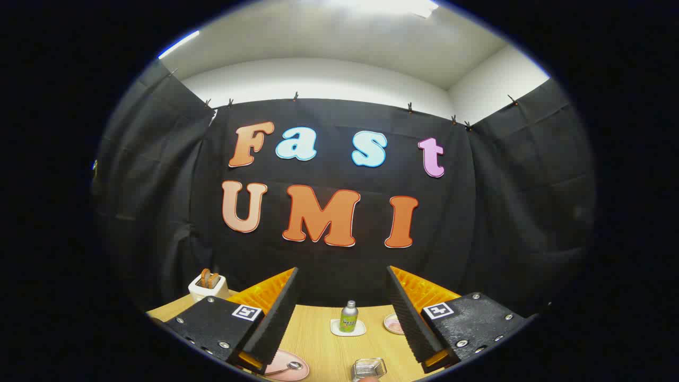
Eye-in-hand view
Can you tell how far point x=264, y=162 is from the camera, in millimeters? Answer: ~817 millimeters
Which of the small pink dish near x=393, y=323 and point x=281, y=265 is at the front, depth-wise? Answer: the small pink dish near x=393, y=323
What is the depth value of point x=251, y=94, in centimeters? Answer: ~107.9 centimeters
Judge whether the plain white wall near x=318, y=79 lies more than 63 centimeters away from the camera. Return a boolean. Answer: true
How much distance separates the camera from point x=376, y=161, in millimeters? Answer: ~823 millimeters
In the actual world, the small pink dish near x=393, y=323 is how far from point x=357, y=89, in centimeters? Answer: ~181.4 centimeters
